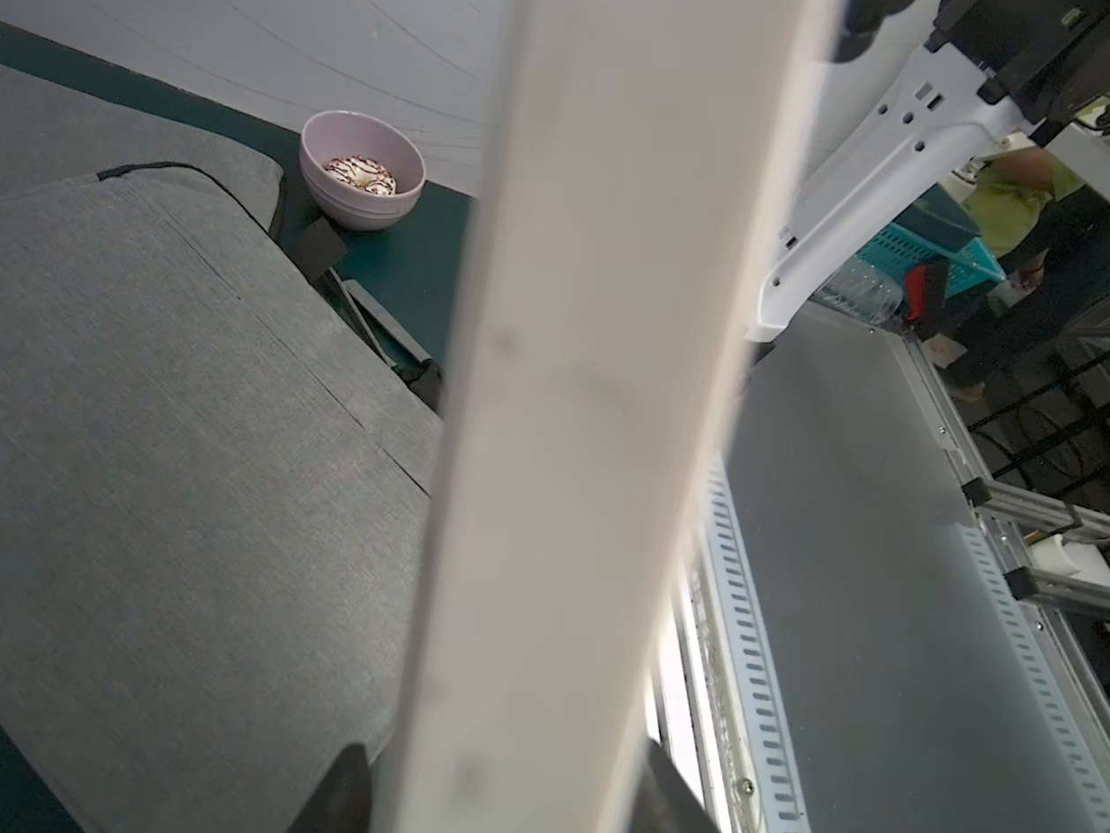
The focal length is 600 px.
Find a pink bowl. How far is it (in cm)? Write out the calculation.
Pixel: (341, 134)
Edges: (309, 119), (405, 214)
Size in the image = √((405 − 309)² + (214 − 119)²) = 135 px
Actual size ≈ 12.2 cm
Distance = focal length × actual size ÷ size in the image = 600 × 12.2 ÷ 135 = 54.2 cm
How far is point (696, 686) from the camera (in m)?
0.463
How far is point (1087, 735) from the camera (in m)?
0.611
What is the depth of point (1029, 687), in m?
0.615
